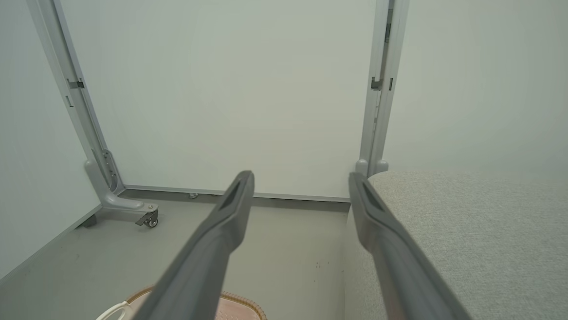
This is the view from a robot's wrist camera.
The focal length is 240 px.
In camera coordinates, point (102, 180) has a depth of 33.0 in.
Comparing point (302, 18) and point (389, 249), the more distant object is point (302, 18).
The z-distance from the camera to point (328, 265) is 27.2 in.
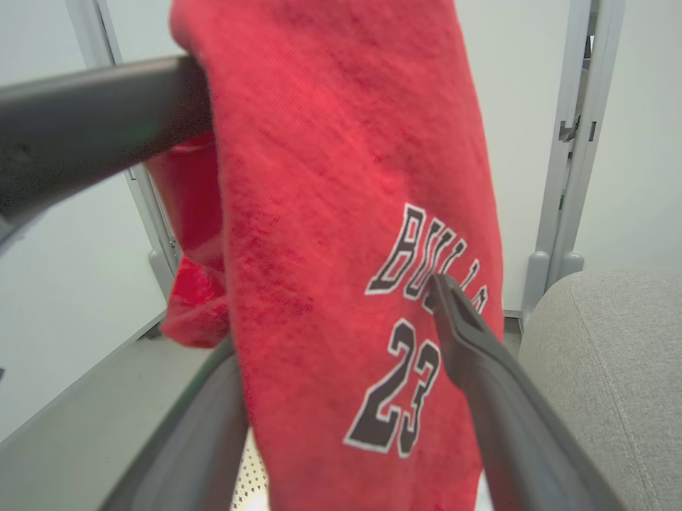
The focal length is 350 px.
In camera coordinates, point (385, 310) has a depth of 3.9 in.
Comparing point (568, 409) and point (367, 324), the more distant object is point (568, 409).
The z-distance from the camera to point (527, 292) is 30.2 in.
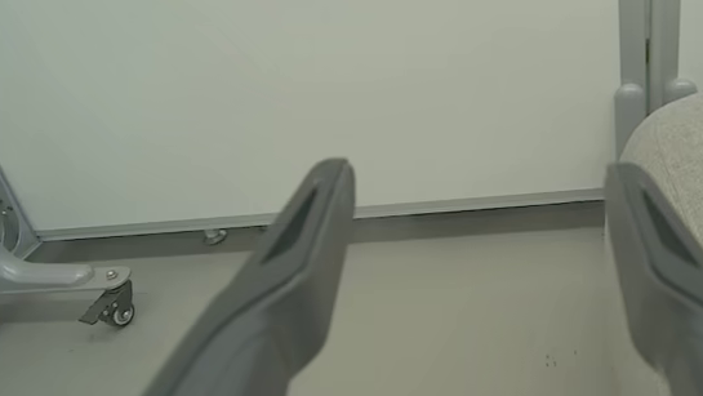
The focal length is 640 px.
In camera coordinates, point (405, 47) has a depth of 32.0 in.
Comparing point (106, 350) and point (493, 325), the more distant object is point (106, 350).
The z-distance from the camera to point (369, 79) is 33.4 in.
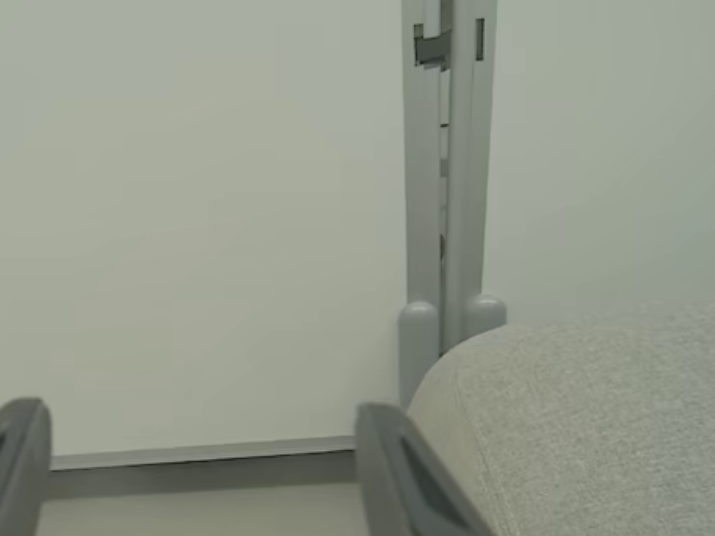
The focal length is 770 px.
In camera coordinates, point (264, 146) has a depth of 29.3 in.
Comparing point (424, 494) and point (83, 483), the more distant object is point (83, 483).
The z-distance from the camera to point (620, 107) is 30.3 in.
